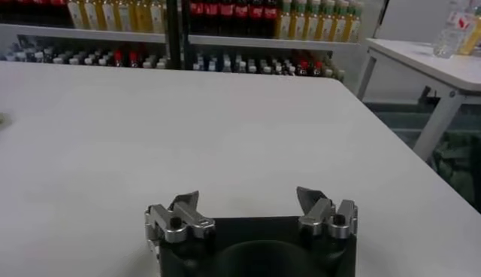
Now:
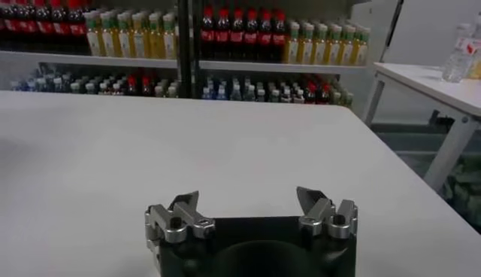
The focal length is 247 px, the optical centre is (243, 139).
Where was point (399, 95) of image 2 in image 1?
[390, 74]
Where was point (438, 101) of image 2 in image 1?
[429, 76]
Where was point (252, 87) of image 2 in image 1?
[244, 64]
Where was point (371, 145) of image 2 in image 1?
[360, 115]
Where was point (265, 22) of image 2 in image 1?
out of view
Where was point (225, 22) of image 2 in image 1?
out of view
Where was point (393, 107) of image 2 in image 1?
[384, 86]
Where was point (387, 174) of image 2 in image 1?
[374, 142]
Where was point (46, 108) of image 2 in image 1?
[26, 78]
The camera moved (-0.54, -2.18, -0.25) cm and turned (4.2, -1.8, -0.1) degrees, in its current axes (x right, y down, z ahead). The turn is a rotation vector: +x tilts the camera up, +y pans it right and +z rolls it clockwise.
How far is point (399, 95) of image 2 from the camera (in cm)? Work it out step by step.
In image 1: (390, 74)
Lens distortion: small
Without the rotation = (390, 74) rotated by (-4.2, 1.8, 0.1) degrees = (398, 92)
Parallax in y = 92 - 95 = -3 px, too small to triangulate
Depth: about 205.6 cm
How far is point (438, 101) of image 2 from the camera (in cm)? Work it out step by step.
In image 1: (429, 76)
Lens distortion: small
Without the rotation = (429, 76) rotated by (-4.2, 1.8, 0.1) degrees = (438, 94)
Parallax in y = 94 - 101 = -7 px, too small to triangulate
Depth: about 81.3 cm
